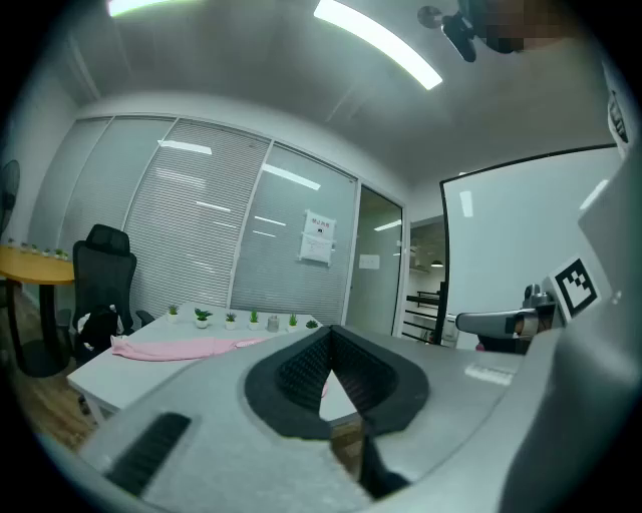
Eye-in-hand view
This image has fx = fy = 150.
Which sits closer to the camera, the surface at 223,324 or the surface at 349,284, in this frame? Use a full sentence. When the surface at 223,324 and the surface at 349,284 are compared by distance to the camera, the closer is the surface at 223,324.
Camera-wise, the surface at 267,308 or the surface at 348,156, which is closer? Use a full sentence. Checking the surface at 267,308 against the surface at 348,156, the one with less depth is the surface at 267,308.
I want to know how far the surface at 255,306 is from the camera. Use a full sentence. The camera sees the surface at 255,306 at a depth of 1.17 m.
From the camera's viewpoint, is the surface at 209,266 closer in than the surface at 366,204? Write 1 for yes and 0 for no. 1
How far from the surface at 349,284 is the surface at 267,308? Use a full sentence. The direct distance between the surface at 267,308 and the surface at 349,284 works out to 0.86 m.
